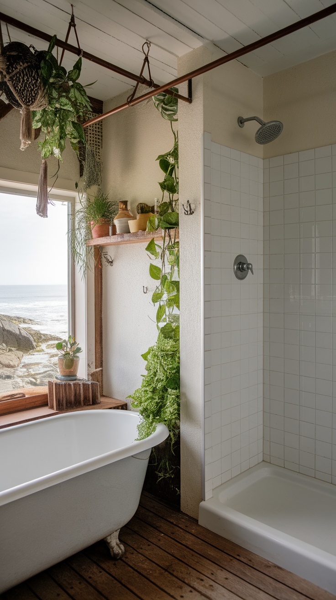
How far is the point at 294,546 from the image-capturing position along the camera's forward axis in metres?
1.97

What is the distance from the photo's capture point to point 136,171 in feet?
10.2

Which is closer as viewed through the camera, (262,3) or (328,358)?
(262,3)

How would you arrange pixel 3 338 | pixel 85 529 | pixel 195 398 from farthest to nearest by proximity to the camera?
pixel 3 338 → pixel 195 398 → pixel 85 529

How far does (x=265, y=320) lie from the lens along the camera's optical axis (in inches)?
112

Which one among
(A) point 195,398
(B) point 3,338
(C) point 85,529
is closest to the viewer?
(C) point 85,529

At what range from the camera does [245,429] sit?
270 cm

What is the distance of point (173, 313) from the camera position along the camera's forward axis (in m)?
2.86

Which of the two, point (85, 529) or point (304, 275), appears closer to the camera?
point (85, 529)

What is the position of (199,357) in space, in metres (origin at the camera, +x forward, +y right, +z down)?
(2.41, 0.18, 0.33)

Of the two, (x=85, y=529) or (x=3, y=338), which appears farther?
(x=3, y=338)

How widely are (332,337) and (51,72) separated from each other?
203cm

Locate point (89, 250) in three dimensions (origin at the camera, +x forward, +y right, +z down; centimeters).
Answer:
(334, -62, -39)

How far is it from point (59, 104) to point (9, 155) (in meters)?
0.99

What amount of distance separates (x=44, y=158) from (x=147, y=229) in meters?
0.74

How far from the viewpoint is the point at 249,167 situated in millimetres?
2715

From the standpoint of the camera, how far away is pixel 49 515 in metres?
1.84

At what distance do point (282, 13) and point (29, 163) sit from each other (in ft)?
5.92

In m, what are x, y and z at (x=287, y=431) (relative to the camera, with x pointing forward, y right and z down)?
(2.74, 0.77, 0.85)

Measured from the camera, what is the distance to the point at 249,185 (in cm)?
271

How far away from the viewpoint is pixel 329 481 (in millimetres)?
2537

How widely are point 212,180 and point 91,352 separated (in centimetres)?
168

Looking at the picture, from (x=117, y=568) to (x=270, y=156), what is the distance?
2530 mm
